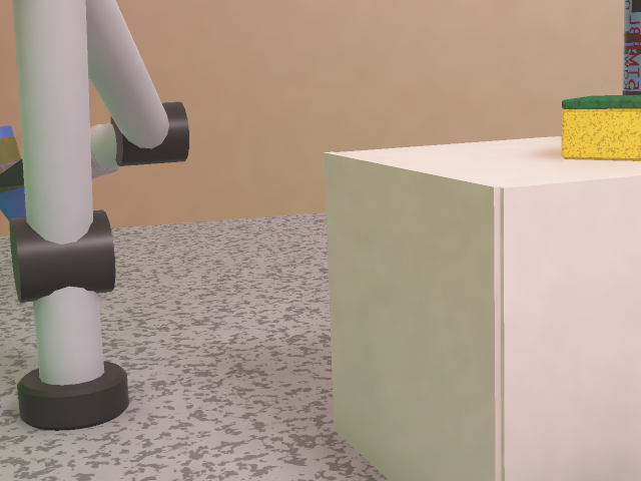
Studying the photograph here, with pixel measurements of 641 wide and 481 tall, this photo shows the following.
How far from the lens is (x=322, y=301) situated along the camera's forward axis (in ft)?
4.083

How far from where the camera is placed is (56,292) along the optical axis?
0.825m

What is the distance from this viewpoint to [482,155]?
27.64 inches

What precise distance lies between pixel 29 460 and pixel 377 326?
0.980ft

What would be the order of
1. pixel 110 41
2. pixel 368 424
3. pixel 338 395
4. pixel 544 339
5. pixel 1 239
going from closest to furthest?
pixel 544 339
pixel 368 424
pixel 338 395
pixel 110 41
pixel 1 239

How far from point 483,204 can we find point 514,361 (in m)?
0.089

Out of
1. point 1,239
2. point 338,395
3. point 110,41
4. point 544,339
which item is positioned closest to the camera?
point 544,339

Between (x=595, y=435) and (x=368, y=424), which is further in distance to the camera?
(x=368, y=424)

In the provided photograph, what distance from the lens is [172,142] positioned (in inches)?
44.93

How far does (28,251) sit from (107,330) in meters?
0.354

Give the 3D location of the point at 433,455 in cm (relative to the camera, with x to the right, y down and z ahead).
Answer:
(7.3, 13.9, 63.5)

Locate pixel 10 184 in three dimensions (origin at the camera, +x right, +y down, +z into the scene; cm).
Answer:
(-39.2, -7.0, 124.1)

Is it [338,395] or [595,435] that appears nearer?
[595,435]

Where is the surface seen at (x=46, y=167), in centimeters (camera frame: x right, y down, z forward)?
(-21.9, -5.8, 78.5)

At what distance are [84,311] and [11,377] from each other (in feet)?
0.642

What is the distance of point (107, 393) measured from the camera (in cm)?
83.9

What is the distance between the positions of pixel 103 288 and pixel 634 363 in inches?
17.99

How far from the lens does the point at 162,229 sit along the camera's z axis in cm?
183.3

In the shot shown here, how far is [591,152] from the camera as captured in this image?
64.5 centimetres

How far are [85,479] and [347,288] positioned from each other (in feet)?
0.793

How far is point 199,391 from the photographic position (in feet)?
3.011

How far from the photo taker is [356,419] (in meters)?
0.759
